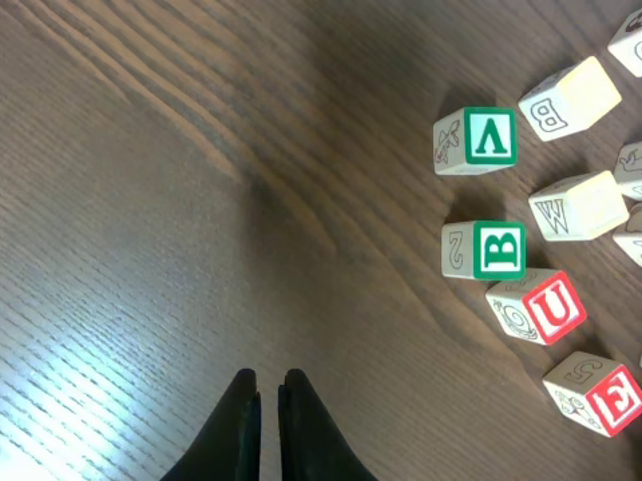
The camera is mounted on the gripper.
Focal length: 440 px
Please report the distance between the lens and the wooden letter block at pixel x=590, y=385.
0.234 m
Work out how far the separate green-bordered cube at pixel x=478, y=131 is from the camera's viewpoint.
0.224 m
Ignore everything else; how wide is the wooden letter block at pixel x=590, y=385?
0.042 m
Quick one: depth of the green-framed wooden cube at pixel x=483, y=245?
0.223 m
